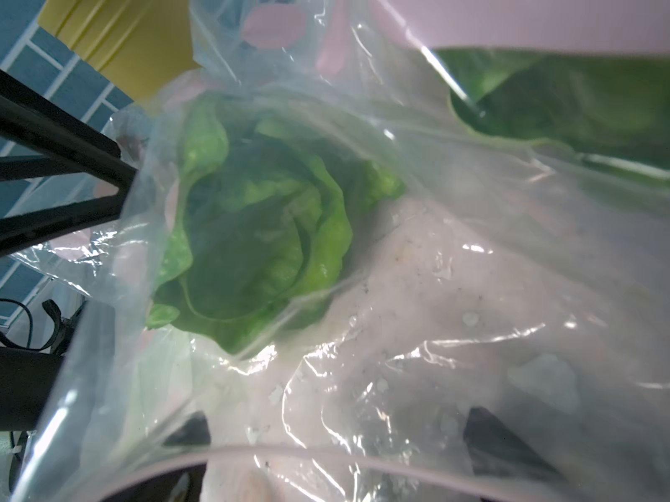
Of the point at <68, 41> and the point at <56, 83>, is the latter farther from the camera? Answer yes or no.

Yes.

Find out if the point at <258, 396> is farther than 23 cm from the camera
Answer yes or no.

No.

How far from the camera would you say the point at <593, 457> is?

8.5 cm.

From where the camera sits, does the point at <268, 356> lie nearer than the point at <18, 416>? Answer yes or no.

Yes.

